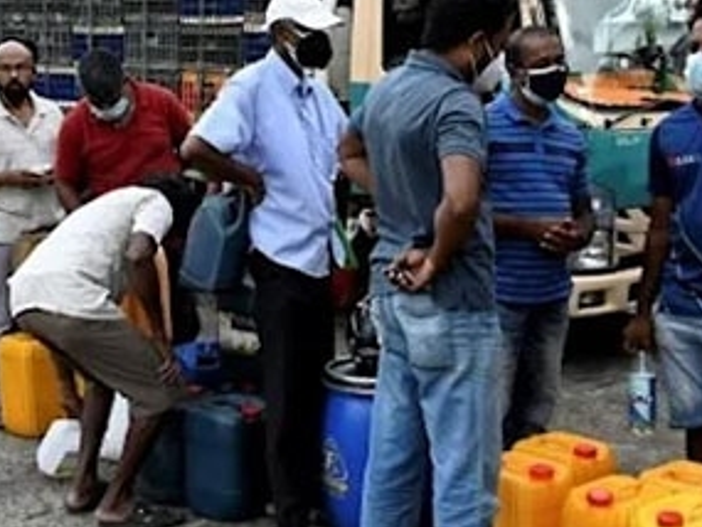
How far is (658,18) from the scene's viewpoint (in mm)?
7638

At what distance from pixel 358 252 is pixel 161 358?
4.02 ft

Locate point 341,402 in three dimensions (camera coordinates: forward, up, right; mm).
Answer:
(4703, -463, -32)

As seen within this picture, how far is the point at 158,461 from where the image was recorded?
5.29 m

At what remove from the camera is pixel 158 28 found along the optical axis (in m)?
9.36

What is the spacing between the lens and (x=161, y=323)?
526 centimetres

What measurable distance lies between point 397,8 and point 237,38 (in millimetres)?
1536

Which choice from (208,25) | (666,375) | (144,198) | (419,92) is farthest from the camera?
(208,25)

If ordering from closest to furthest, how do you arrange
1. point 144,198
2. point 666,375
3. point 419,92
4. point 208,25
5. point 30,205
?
1. point 419,92
2. point 666,375
3. point 144,198
4. point 30,205
5. point 208,25

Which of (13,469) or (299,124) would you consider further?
(13,469)

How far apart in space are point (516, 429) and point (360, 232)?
1.42 m

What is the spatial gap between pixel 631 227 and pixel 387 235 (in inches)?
149

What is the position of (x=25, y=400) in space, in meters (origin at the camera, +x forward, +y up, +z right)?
(6.28, -0.60, -1.43)

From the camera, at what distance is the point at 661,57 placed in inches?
299

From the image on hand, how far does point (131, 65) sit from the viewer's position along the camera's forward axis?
9.56 meters

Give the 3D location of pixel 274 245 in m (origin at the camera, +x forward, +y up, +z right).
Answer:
(4.60, 0.06, -0.25)

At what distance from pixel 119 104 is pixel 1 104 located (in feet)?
3.22

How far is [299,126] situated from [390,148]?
102 cm

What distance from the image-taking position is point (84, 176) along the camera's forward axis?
19.1ft

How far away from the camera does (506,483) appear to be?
404cm

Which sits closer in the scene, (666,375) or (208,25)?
(666,375)

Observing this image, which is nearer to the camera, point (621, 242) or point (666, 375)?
point (666, 375)

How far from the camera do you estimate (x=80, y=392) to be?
20.2ft
